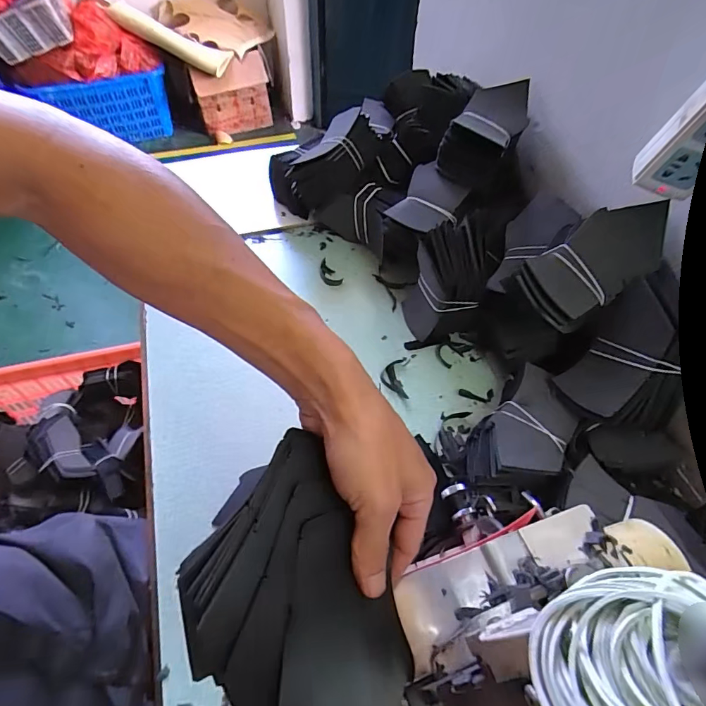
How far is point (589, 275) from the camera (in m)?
0.41
